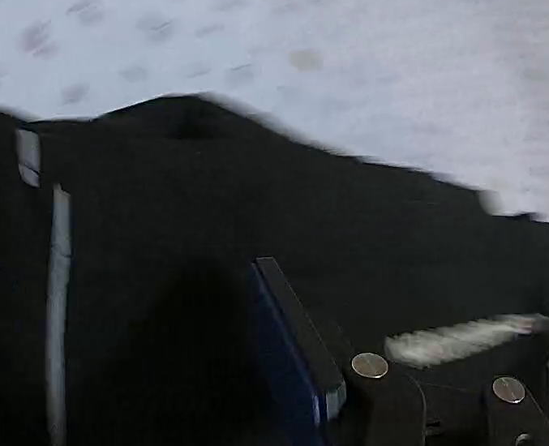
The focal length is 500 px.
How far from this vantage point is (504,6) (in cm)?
72.2

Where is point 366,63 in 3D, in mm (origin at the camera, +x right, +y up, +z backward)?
(82, 128, -401)

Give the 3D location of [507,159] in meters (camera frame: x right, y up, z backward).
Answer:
(0.310, 0.066, -0.601)

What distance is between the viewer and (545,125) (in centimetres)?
70.0

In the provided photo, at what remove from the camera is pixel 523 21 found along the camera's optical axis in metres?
0.726

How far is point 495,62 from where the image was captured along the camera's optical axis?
65.3 cm

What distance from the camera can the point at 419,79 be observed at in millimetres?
473

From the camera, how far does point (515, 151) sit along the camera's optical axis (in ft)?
2.059

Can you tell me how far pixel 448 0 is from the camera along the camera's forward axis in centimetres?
58.9

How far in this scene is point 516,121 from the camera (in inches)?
25.80

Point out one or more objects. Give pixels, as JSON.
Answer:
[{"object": "black clothes", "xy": [210, 229]}]
